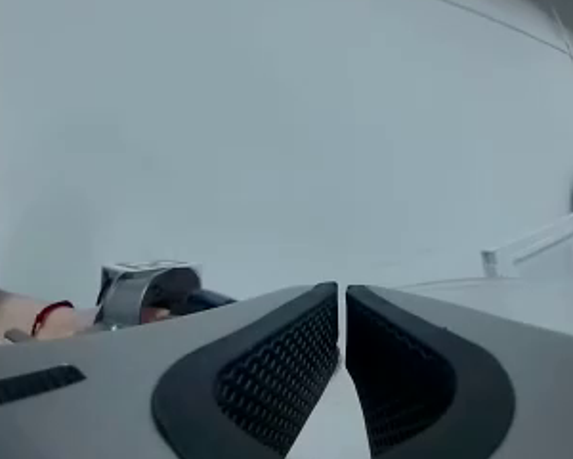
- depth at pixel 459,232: 95.0 cm
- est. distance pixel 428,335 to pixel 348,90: 91.4 cm
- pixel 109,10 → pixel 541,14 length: 314.8 cm
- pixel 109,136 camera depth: 65.7 cm
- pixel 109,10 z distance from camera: 64.1 cm
